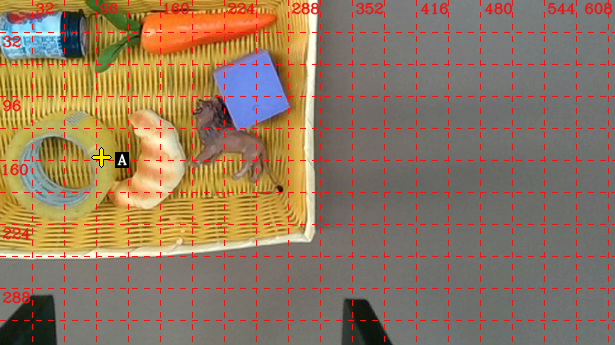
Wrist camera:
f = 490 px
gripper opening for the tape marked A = 4.4 inches
